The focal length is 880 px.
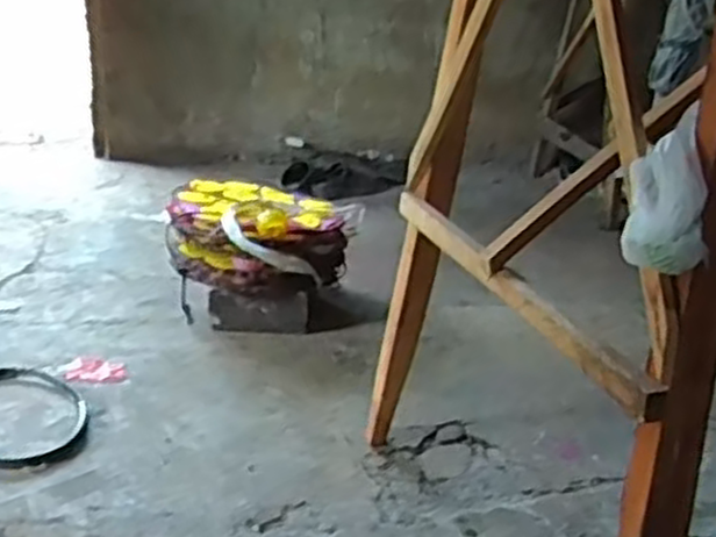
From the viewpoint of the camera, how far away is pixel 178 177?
282.2cm

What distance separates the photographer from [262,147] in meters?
2.933

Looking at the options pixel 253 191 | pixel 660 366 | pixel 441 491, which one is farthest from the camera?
pixel 253 191

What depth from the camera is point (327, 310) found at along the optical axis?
1990mm

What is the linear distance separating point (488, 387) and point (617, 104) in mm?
1191

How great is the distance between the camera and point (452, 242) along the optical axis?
116.6cm

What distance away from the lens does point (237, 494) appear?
1382 mm

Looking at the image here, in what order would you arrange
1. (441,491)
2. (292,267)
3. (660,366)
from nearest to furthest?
(660,366) < (441,491) < (292,267)

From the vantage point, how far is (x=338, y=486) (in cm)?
140.5

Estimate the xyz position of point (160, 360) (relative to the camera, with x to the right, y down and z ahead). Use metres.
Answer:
(-0.367, 0.178, 1.741)

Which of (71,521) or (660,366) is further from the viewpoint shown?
(71,521)

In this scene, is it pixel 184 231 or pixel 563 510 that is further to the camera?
pixel 184 231

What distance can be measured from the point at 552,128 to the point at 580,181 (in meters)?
1.971

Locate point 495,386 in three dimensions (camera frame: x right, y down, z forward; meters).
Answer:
(0.303, 0.260, 1.901)

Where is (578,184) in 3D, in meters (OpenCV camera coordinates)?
(0.248, -0.095, 0.970)

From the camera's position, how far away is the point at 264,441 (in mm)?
1507

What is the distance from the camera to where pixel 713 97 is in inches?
27.54

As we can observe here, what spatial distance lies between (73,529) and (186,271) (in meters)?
0.696

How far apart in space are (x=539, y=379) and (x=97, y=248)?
1.130 m

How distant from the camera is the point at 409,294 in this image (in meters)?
1.379

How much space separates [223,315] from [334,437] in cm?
47.4

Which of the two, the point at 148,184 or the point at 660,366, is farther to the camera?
the point at 148,184

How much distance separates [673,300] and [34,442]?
3.598 feet
